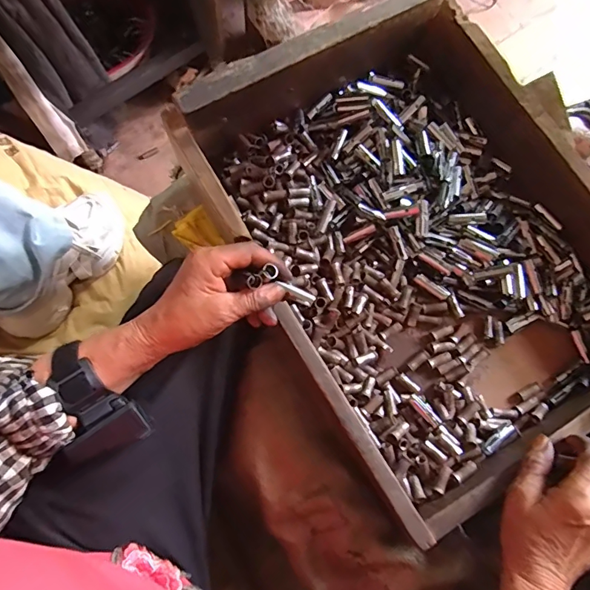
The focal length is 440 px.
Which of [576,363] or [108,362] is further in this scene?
[576,363]

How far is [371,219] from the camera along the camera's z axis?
1.519 ft

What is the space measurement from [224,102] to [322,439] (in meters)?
0.339

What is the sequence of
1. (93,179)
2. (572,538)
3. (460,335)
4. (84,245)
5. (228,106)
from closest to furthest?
(572,538)
(228,106)
(460,335)
(84,245)
(93,179)

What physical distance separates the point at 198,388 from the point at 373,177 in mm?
278

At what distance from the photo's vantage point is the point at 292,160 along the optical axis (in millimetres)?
474

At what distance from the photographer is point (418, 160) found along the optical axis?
0.461 meters

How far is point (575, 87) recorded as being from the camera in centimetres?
104.2

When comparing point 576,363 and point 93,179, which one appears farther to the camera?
point 93,179

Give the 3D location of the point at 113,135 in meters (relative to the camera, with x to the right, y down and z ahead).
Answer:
(-0.404, -0.356, 0.981)

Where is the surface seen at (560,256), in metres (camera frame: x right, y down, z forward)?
(0.284, -0.041, 0.470)

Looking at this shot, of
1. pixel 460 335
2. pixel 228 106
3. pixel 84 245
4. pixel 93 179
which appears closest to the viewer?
pixel 228 106

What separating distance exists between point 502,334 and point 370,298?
146mm

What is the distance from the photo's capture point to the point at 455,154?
0.459 m

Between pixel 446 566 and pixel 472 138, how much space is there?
43.0cm

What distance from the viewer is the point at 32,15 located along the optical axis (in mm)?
664

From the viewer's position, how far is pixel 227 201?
405mm

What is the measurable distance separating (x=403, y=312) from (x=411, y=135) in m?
0.194

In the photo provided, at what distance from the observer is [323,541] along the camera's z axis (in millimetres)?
428

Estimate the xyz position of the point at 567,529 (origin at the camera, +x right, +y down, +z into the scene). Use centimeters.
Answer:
(21.2, 18.2, 34.2)

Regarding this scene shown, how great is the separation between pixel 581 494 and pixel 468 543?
129 mm

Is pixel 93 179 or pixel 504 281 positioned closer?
pixel 504 281

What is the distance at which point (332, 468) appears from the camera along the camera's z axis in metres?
0.433
